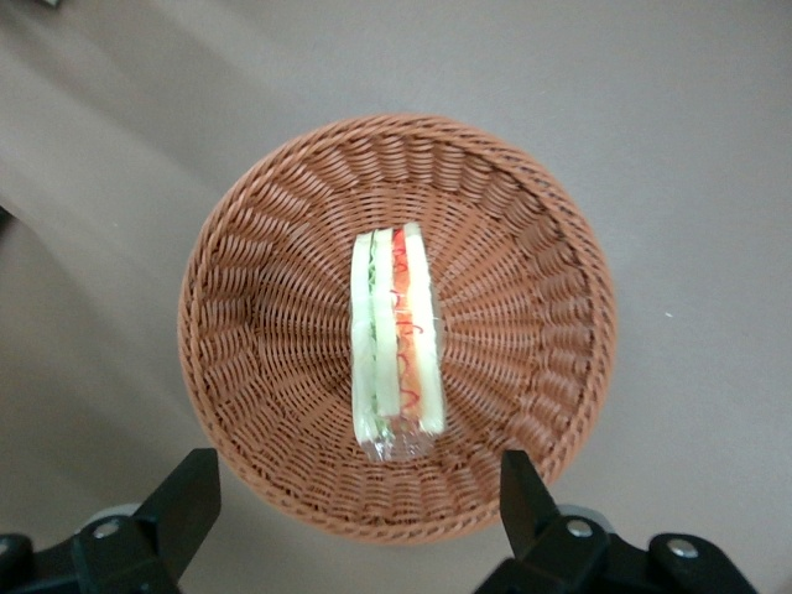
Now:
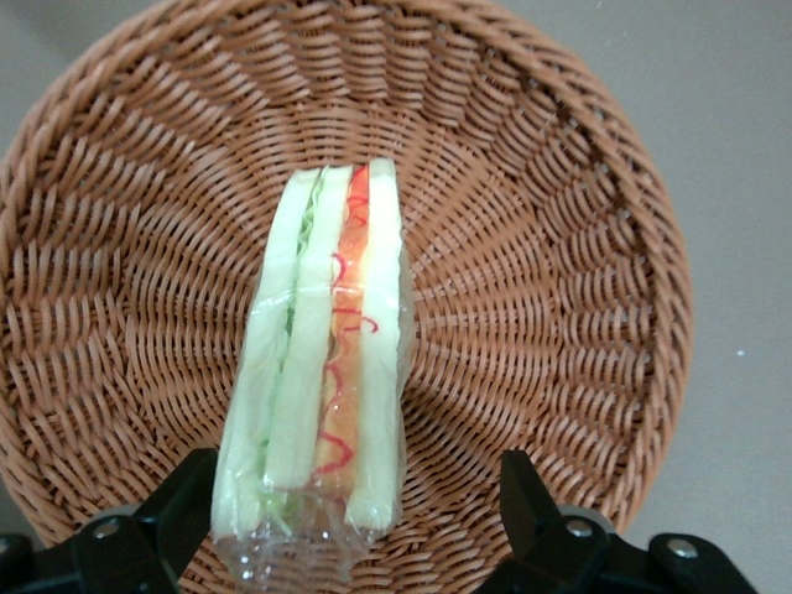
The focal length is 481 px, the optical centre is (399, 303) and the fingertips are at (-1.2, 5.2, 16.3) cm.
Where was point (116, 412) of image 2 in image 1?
[260, 398]
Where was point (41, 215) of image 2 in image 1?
[212, 284]
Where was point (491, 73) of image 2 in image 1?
[472, 164]
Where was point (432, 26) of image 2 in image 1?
[432, 142]
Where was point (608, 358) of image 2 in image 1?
[569, 329]
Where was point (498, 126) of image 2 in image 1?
[481, 190]
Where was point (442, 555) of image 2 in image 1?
[477, 467]
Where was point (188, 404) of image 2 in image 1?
[303, 388]
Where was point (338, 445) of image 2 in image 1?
[411, 394]
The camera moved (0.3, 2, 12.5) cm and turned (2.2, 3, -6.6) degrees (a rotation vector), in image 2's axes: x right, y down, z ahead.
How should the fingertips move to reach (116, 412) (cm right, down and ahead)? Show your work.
Match in image 1: (260, 398)
Lens distortion: small
Without the rotation = (260, 398) rotated by (-2.2, -3, 6.6) degrees = (220, 401)
Parallax in x = 220 − 116 = 104 px
Pixels from centre = 220 − 399 = -179 px
Depth = (focal length × move right − pixels from centre × move ahead) / parallax = (481 × 0.3 − (-179) × 12.5) / 104 = (144.3 − (-2237.5)) / 104 = 2381.8 / 104 = 22.9 cm
Right of the camera = (x − centre x) × depth / focal length = (116 − 399) × 22.9 / 481 = -13.5 cm
Down from the camera = (y − centre y) × depth / focal length = (412 − 303) × 22.9 / 481 = 5.2 cm
From the fingertips = (right, down, depth) − fingertips = (-13.5, 5.2, 22.9) − (-1.2, 5.2, 16.3) = (-12.3, 0.0, 6.6) cm
Is that point where the fingertips would close? no
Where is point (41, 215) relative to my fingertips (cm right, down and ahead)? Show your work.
Match in image 1: (212, 284)
Lens distortion: small
Without the rotation = (212, 284) rotated by (-2.2, -3, 6.6) degrees = (185, 279)
Parallax in x = 185 − 41 = 144 px
Pixels from centre = 185 − 399 = -214 px
Depth = (focal length × move right − pixels from centre × move ahead) / parallax = (481 × 0.3 − (-214) × 12.5) / 144 = (144.3 − (-2675)) / 144 = 2819.3 / 144 = 19.6 cm
Right of the camera = (x − centre x) × depth / focal length = (41 − 399) × 19.6 / 481 = -14.6 cm
Down from the camera = (y − centre y) × depth / focal length = (215 − 303) × 19.6 / 481 = -3.6 cm
From the fingertips = (right, down, depth) − fingertips = (-14.6, -3.6, 19.6) − (-1.2, 5.2, 16.3) = (-13.4, -8.8, 3.3) cm
Is that point where the fingertips would close? no
